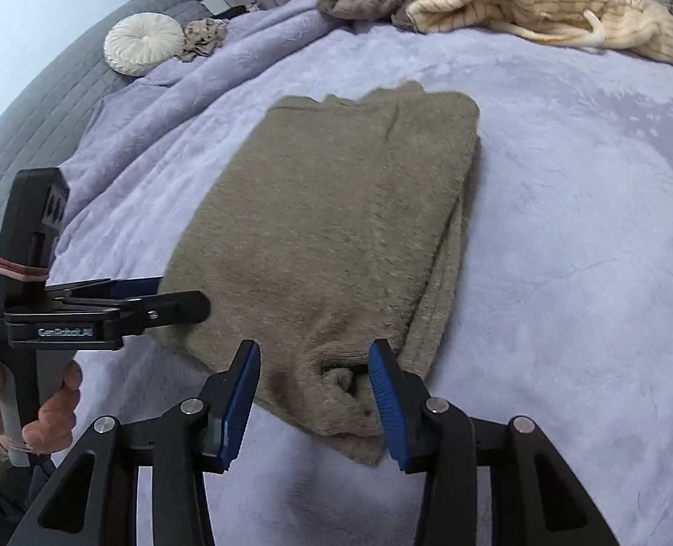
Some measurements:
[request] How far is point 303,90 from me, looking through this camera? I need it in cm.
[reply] 34.3 cm
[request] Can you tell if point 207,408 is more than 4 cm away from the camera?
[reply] yes
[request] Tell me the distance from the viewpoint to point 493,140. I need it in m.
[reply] 0.199 m
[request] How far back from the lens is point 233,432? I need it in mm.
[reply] 72 mm
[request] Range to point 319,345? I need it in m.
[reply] 0.155 m
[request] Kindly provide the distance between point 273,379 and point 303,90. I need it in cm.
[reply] 35.0 cm
